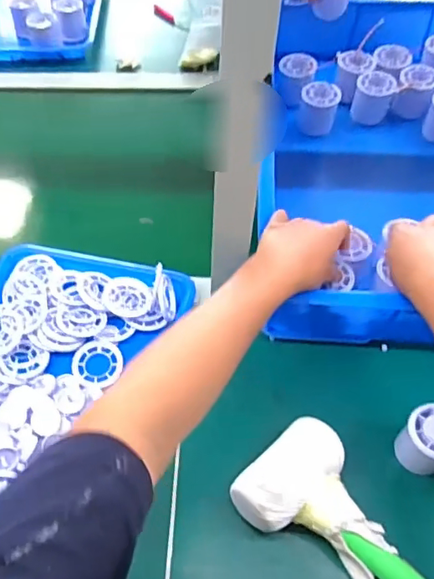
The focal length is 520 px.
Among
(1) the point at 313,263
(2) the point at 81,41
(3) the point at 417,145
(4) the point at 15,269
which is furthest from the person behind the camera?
(2) the point at 81,41

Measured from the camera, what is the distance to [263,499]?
0.448m

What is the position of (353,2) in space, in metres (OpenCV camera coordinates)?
(0.213, -0.452, 0.944)

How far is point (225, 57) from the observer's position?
422 millimetres

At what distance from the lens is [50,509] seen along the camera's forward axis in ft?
0.828

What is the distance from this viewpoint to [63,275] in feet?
2.139

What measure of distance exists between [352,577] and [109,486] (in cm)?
30.4

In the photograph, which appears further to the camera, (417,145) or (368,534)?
(417,145)

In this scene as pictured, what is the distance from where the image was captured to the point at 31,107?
101.70 inches

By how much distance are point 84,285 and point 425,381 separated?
42.6cm

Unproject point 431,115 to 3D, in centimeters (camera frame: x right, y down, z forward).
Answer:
(31.5, -25.1, 86.0)

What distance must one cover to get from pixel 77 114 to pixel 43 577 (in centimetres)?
256.2

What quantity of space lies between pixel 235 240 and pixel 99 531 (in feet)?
1.190

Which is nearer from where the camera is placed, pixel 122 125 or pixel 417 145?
pixel 417 145

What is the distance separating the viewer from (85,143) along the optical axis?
263.0 cm

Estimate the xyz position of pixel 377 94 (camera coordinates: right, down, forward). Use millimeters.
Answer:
(232, -280, 850)

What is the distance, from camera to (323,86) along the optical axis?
2.757ft

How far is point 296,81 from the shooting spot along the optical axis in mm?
863

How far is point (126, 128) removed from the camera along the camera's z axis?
8.412ft

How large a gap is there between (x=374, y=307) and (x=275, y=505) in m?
0.245

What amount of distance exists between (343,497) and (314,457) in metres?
0.043

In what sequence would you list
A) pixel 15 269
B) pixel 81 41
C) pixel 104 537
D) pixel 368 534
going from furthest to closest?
pixel 81 41 → pixel 15 269 → pixel 368 534 → pixel 104 537
